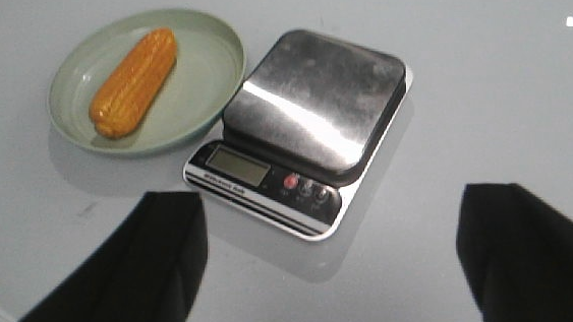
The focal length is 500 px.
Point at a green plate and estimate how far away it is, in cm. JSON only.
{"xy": [207, 74], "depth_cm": 53.7}
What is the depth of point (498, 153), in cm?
45.7
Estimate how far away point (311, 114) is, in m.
0.450
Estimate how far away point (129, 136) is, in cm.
48.6
